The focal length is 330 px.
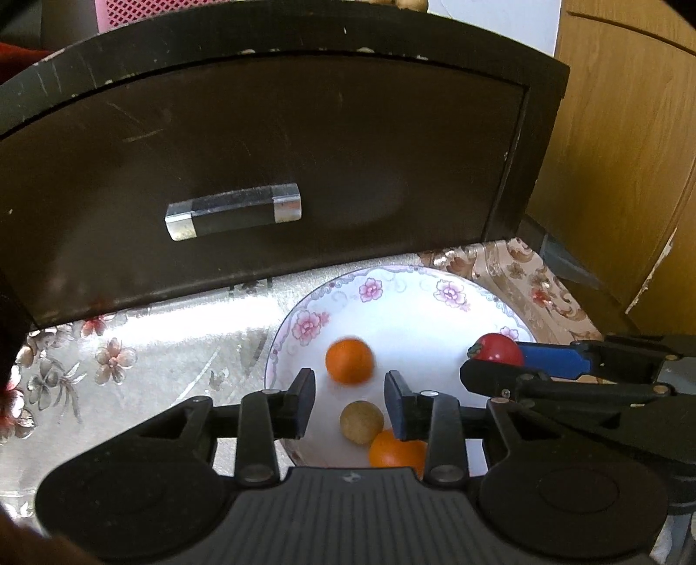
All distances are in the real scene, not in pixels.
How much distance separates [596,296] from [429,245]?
600 millimetres

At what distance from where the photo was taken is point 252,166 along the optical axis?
0.626ft

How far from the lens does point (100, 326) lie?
0.706ft

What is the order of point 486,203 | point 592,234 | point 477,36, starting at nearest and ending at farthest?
point 477,36 < point 486,203 < point 592,234

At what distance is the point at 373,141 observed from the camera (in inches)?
7.98

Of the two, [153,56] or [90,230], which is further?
[90,230]

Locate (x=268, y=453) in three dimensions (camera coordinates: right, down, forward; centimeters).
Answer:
(-1.9, 3.5, 6.7)

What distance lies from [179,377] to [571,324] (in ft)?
1.119

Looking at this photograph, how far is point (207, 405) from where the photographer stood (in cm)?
8.7

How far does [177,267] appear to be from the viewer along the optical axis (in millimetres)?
223

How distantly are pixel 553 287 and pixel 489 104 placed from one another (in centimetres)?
19.5

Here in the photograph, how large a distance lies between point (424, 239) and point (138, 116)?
246mm

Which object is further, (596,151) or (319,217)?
(596,151)

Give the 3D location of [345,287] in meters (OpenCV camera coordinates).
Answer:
(-0.004, -0.011, 0.239)

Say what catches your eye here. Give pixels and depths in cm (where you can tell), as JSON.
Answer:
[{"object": "wooden panel", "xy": [630, 152]}, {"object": "red tomato", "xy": [498, 347], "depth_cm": 16.5}, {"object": "white flowered plate", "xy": [304, 324], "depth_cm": 21.9}, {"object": "tan round fruit", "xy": [362, 423], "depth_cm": 17.0}, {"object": "metal-tipped handle", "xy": [232, 212], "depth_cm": 19.2}, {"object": "blurred orange fruit", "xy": [349, 361], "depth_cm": 20.1}]

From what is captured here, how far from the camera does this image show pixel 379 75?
168mm

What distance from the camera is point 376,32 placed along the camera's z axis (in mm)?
144

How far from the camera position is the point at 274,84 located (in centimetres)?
15.6
